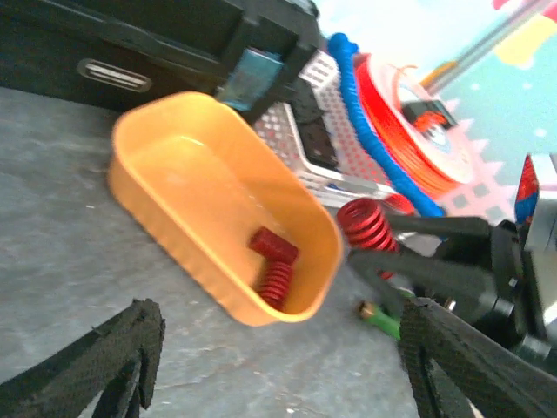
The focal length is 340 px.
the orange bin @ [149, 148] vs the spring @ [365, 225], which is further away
For the orange bin @ [149, 148] versus the spring @ [365, 225], the deeper object is the orange bin.
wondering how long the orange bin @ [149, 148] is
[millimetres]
Along its longest axis, the orange bin @ [149, 148] measures 246 mm.
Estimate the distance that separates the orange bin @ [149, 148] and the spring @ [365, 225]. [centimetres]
Measured in 3D, the distance from the orange bin @ [149, 148] to the spring @ [365, 225] is 25.7 cm.
